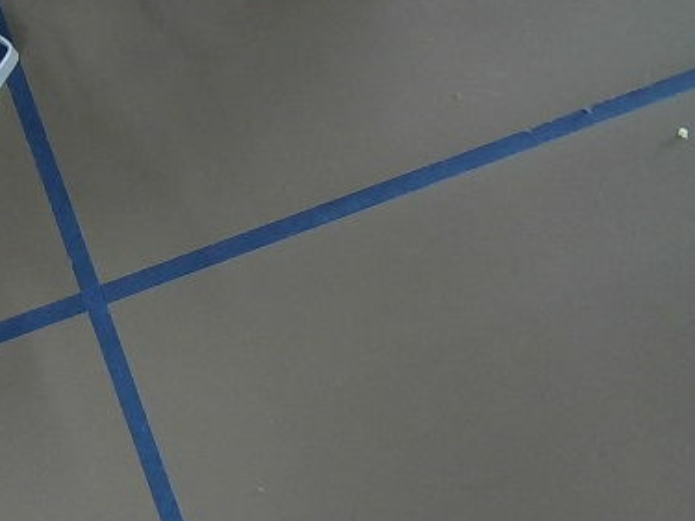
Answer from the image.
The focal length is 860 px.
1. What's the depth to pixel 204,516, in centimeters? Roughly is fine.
~42 cm
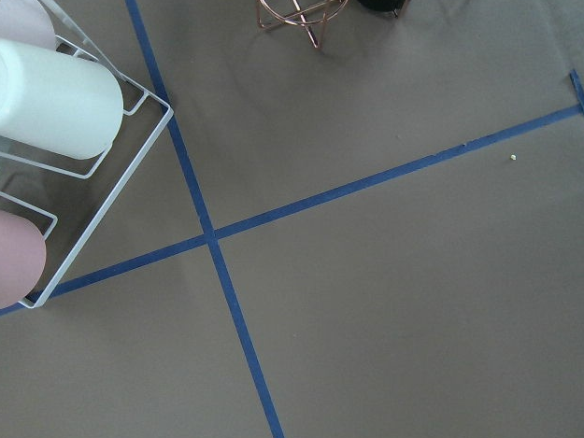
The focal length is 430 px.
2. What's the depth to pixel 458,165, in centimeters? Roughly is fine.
~44 cm
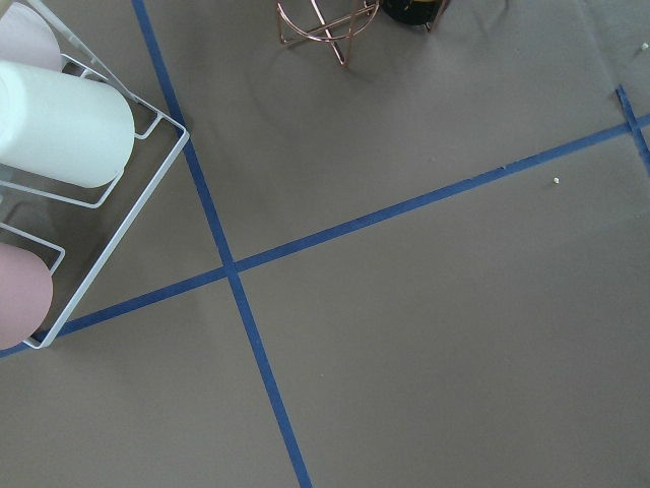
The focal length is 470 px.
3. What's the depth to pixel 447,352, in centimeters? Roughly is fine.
~43 cm
